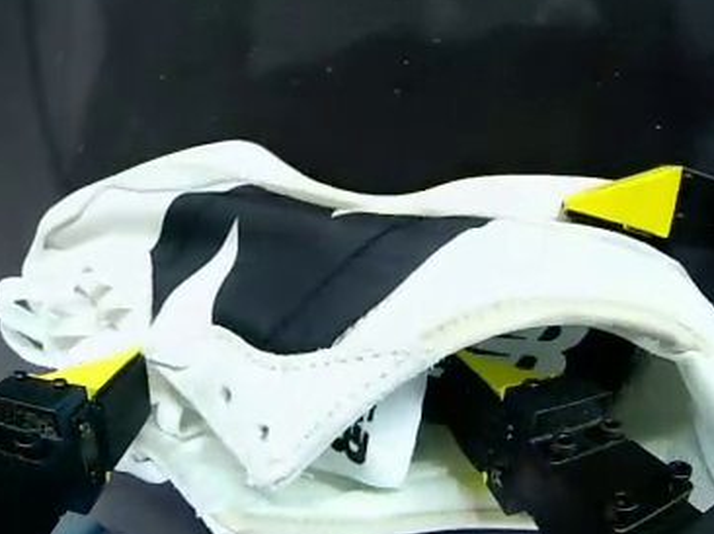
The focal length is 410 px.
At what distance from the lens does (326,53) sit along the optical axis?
149 millimetres

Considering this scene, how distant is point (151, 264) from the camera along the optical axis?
115mm

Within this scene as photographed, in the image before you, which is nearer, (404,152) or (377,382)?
(377,382)

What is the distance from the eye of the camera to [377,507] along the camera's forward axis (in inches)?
3.80

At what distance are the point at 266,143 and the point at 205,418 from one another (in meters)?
0.118

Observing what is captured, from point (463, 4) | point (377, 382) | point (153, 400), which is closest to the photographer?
point (377, 382)

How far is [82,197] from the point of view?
134 mm

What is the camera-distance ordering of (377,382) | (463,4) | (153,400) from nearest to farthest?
(377,382), (153,400), (463,4)

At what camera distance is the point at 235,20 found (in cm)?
15.0

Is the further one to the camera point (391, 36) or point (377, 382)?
point (391, 36)

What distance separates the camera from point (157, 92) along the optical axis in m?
0.168

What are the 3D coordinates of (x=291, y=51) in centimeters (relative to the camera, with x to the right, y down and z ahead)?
(-2.5, -8.8, 15.1)

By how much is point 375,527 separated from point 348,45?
164mm

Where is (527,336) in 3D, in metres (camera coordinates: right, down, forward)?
(0.055, 0.024, 0.125)

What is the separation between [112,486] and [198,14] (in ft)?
1.250

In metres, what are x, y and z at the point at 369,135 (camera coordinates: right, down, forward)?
(0.006, -0.051, 0.157)

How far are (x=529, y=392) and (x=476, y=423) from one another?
1.6cm

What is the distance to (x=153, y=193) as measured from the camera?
0.120m

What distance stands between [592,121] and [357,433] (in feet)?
0.457

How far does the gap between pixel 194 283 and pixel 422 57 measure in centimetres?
11.6

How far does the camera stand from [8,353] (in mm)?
273

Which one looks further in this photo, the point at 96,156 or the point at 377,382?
the point at 96,156

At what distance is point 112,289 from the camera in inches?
4.55
